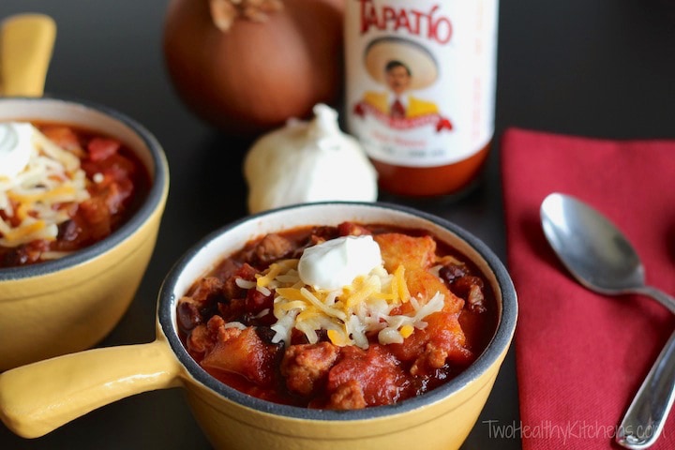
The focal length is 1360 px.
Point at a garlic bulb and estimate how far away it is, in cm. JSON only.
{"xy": [307, 165], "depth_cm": 58.1}
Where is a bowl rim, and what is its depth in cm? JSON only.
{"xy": [367, 412], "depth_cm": 41.8}
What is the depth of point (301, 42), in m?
0.611
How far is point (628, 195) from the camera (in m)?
0.590
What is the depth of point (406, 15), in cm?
55.5
